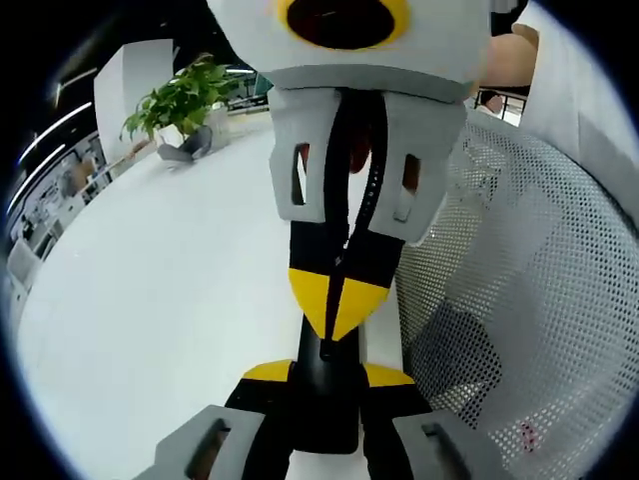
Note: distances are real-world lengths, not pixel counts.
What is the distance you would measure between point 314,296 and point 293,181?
0.190ft

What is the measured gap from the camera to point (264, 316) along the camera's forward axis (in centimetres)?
15.2

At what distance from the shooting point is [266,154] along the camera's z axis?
41.5 cm

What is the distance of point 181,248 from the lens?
0.669 feet

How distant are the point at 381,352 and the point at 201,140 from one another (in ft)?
2.11

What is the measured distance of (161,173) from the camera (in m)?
0.42

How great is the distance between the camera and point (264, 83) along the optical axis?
45.69 inches

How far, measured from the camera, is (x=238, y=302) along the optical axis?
0.523 ft

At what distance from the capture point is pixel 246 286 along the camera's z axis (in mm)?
171

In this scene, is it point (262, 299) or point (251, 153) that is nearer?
point (262, 299)

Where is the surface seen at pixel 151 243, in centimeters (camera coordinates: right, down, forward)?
(-24.5, -1.9, 21.1)

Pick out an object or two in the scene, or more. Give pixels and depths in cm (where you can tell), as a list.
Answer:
- white table [150,300]
- potted plant [180,100]
- black remote control [329,414]: 8.8 cm

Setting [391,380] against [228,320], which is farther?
[228,320]

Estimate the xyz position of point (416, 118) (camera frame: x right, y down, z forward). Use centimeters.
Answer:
(3.4, -5.5, 6.5)

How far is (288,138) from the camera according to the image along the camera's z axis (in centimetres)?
8.2

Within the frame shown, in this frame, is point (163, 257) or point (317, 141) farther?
point (163, 257)

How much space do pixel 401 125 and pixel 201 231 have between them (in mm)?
245

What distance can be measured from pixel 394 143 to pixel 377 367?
0.10 meters
